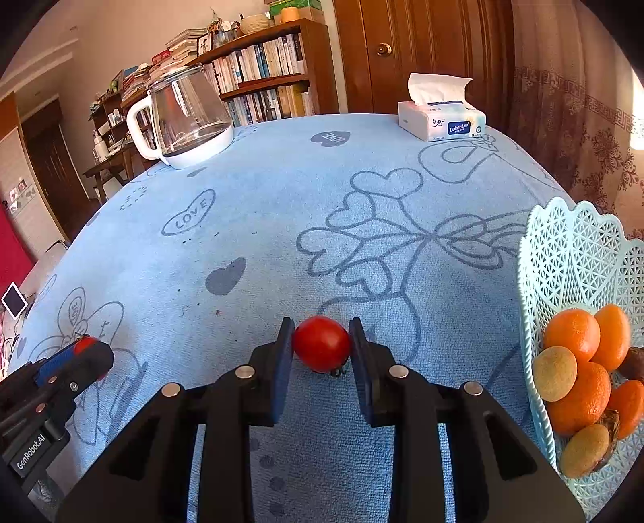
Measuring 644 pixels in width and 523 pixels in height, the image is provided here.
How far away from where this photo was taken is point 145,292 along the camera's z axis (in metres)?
0.180

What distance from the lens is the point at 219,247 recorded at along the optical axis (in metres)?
0.206

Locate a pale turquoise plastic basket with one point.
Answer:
(572, 246)

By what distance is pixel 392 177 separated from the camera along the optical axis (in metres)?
0.240

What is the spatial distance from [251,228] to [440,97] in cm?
35.6

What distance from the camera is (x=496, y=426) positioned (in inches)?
1.87

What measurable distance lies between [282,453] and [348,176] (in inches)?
9.81

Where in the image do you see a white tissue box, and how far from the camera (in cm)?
(441,125), 29.0 cm

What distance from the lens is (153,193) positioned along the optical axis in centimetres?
32.0

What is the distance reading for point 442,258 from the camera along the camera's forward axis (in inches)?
6.31

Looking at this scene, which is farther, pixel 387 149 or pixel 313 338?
pixel 387 149

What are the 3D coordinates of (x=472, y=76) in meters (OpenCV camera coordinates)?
(0.677, -0.824, 0.695)

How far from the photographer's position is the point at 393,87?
895 mm

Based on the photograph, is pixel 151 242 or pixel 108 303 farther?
pixel 151 242

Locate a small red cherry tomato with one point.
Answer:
(83, 344)

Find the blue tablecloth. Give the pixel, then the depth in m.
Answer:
(282, 225), 0.211 m

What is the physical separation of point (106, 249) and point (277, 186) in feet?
0.812

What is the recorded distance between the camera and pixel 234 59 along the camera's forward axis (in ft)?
2.813

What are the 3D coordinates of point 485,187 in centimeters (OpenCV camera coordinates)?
(17.7, -8.1, 21.3)

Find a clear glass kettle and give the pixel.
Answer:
(186, 117)

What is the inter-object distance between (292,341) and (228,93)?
4.271ft

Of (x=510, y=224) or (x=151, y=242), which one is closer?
(x=510, y=224)
